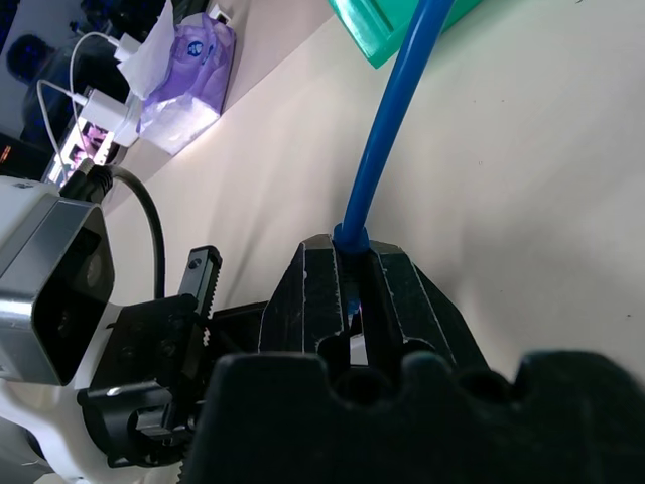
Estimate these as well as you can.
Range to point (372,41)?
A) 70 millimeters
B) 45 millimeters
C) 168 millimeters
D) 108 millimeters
C)
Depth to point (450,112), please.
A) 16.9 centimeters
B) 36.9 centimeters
A)
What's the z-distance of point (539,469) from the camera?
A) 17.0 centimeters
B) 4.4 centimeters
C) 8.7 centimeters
B)
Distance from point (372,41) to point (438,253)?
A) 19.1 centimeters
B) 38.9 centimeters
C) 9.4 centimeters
C)
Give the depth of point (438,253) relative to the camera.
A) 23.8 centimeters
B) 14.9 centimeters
B)
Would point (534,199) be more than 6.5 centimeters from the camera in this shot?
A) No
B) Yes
B)
